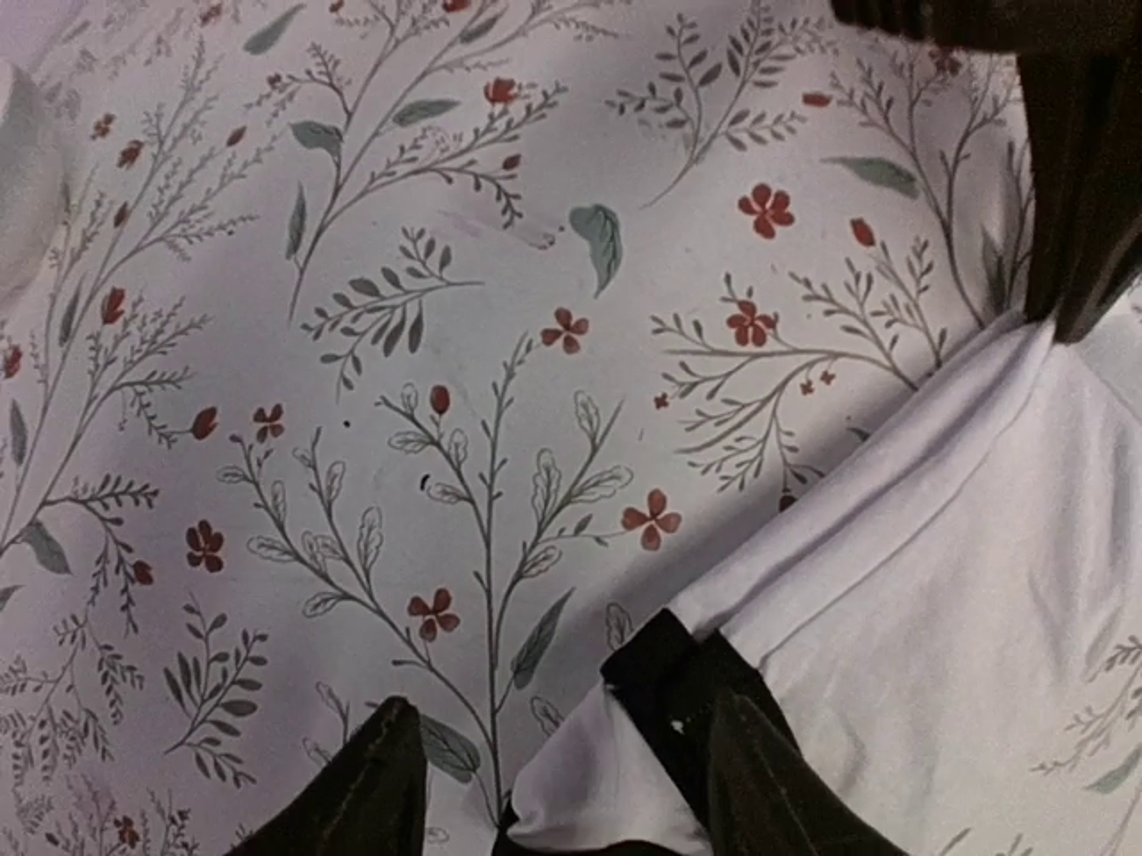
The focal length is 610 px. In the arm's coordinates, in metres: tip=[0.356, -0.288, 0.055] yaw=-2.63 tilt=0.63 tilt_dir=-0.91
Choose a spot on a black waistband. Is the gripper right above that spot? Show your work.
Black waistband: at (687, 678)
Spot straight below the gripper: (585, 678)
Gap right in the image: about 0.022 m
Gap up in the image: about 0.002 m
Image right, in the arm's axes = (cos(yaw), sin(yaw)) = (cos(-2.63), sin(-2.63)) = (-0.872, -0.490)
Image up, in the arm's axes = (-sin(yaw), cos(yaw)) = (0.490, -0.872)
Move = gap right * image right + gap up * image up = 0.022 * (-0.872, -0.490) + 0.002 * (0.490, -0.872) = (-0.018, -0.013) m
New position = tip + move = (0.356, -0.288) + (-0.018, -0.013) = (0.338, -0.301) m
Distance to move = sqrt((-0.018)^2 + (-0.013)^2) = 0.022 m
Lined up (within 0.02 m)? 0.022 >= 0.02, so no
